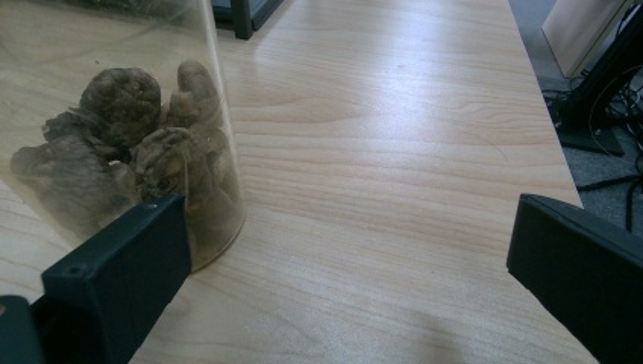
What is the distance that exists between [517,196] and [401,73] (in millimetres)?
110

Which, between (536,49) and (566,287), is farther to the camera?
(536,49)

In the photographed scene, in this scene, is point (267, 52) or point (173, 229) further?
point (267, 52)

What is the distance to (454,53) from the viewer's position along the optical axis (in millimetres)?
243

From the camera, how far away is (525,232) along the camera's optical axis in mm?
84

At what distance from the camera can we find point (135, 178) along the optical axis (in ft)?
0.286

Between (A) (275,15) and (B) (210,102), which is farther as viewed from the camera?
(A) (275,15)

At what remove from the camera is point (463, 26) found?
0.275 metres

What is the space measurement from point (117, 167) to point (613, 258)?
4.43 inches

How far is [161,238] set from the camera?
0.236ft

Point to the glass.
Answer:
(205, 114)

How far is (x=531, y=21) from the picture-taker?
2.040 metres

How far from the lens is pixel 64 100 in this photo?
71mm

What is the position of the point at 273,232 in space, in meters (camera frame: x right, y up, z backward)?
(-0.019, -0.021, -0.135)

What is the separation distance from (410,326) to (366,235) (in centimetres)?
3.8

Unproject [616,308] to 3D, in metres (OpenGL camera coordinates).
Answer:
(0.057, -0.025, -0.064)

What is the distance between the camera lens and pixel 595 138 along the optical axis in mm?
1220

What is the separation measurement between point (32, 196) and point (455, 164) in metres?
0.166
